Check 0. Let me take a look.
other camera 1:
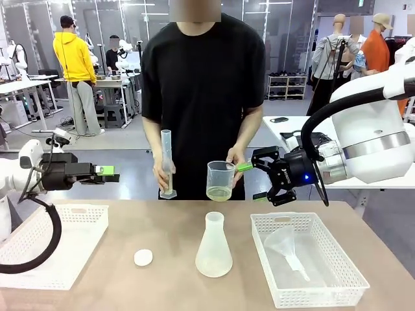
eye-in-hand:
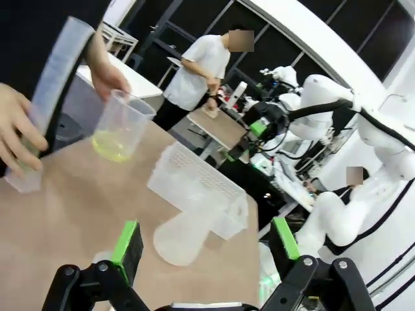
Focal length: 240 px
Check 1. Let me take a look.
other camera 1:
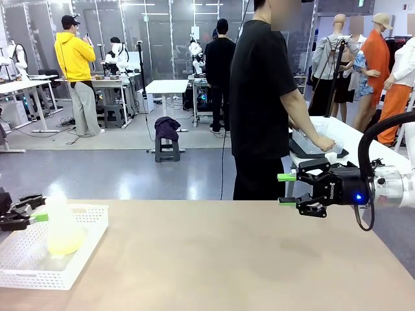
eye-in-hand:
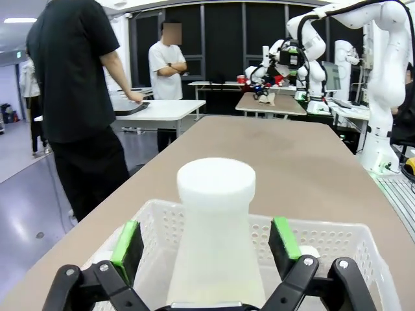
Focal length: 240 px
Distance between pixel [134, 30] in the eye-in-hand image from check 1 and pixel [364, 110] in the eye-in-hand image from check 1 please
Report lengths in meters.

4.62

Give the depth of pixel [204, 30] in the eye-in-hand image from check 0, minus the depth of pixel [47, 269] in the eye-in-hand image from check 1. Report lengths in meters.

3.70

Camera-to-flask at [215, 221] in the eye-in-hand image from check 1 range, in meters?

0.13

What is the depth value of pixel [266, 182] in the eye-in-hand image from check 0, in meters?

1.88

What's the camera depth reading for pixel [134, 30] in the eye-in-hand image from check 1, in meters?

4.42

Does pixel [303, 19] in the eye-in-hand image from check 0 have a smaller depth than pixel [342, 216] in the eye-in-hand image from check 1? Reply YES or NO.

NO

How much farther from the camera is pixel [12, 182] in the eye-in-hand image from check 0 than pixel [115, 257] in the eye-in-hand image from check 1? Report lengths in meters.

0.21

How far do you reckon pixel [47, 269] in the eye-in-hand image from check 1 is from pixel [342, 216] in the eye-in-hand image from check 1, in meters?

0.48

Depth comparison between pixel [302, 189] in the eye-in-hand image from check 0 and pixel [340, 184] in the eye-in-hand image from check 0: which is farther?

pixel [340, 184] in the eye-in-hand image from check 0

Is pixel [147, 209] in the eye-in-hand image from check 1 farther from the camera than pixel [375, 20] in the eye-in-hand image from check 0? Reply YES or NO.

NO

